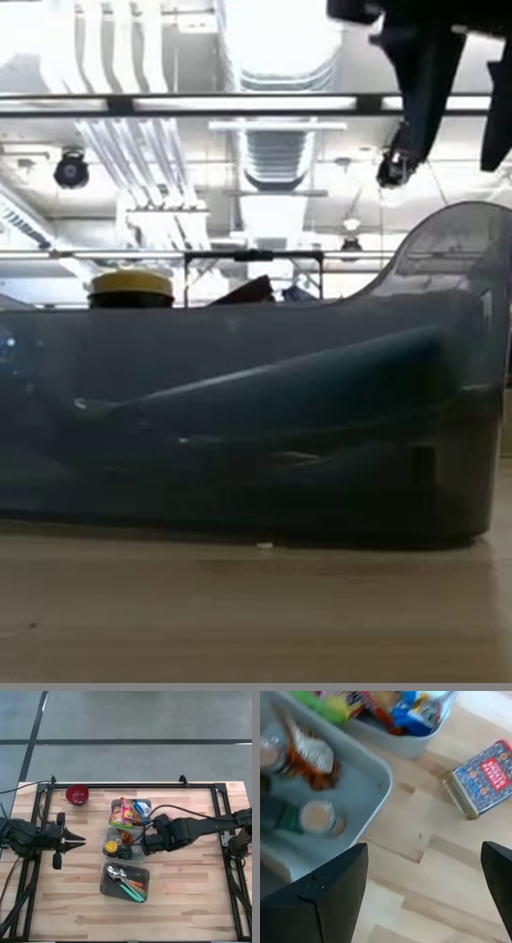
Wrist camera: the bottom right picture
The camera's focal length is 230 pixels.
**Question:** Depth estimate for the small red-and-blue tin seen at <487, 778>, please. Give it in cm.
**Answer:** about 26.3 cm

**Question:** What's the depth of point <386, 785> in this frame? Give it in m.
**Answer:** about 0.254 m

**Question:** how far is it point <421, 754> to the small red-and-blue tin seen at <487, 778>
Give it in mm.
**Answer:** about 95 mm

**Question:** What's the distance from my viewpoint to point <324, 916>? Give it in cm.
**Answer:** about 6.5 cm

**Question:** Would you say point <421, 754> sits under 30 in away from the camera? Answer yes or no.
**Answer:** yes

